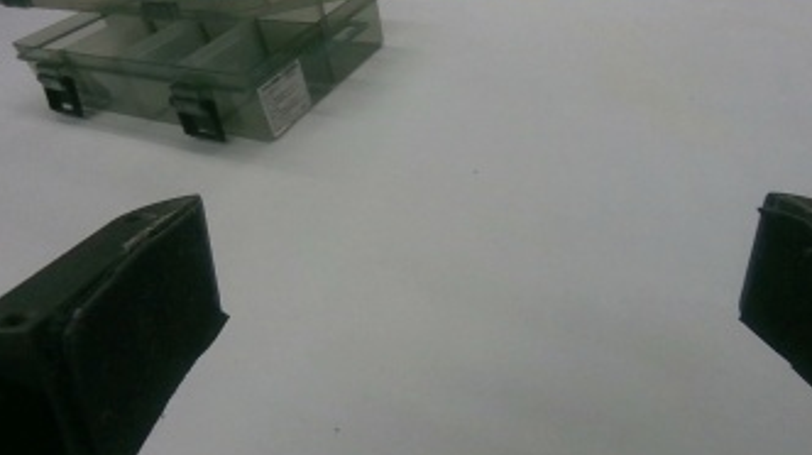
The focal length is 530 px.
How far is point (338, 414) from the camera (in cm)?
16.5
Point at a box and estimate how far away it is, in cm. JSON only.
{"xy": [211, 47], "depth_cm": 30.0}
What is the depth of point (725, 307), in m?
0.175
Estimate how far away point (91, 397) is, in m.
0.061
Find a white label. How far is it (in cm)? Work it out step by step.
Position in the image: (282, 94)
Endpoints: (272, 76), (299, 117)
Apparent size = √((299 − 272)² + (117 − 76)²) = 49 px
Physical size ≈ 2.8 cm
Distance = focal length × physical size ÷ apparent size = 530 × 2.8 ÷ 49 = 30.3 cm
